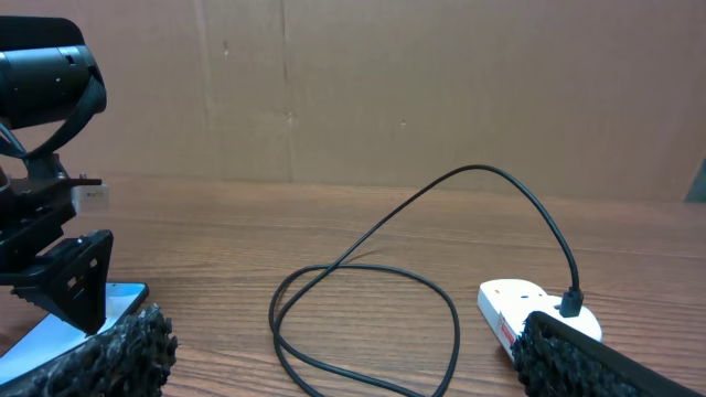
How big is the sideways gap from the hand to the phone at pixel (52,338), and which way (millimeters)?

263 millimeters to the left

tcp to the phone at pixel (52,338) along the approach axis, how far
Report lengths in millimeters.

~159 millimeters

camera view, up or down, to get the fingers pointed at the phone at pixel (52,338)

Down

